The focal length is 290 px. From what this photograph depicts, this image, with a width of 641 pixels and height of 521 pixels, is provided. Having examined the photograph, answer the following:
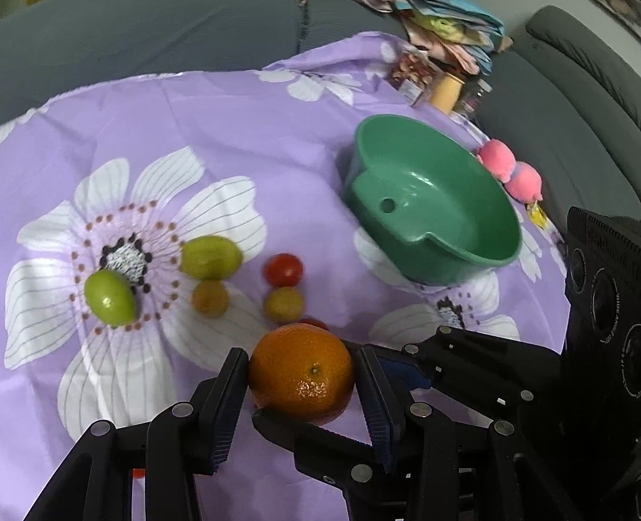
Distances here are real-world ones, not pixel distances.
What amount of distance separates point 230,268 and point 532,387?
7.85 inches

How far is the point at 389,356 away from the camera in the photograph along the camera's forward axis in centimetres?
12.5

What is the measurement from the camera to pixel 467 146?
0.588 metres

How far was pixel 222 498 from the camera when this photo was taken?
12.4 centimetres

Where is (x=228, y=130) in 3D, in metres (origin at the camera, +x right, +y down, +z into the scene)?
(-0.107, -0.157, 0.311)

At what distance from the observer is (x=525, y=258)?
1.346ft

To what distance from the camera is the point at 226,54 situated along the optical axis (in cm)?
42.8

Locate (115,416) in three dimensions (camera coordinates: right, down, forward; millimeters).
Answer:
(-131, 98, 132)

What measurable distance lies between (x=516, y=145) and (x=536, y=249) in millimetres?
333

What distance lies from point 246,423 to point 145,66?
1.830ft

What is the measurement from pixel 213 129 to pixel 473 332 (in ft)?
1.082

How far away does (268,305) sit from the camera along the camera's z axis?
0.202 metres

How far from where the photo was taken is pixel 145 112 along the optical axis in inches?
11.24

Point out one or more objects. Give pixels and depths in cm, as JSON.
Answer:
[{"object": "green bowl", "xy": [486, 250], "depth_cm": 30.0}]

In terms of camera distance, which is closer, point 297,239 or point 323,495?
point 323,495

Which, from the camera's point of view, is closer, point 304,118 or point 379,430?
point 379,430

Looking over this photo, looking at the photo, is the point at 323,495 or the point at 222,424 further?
the point at 323,495

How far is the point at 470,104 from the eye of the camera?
63.9 cm
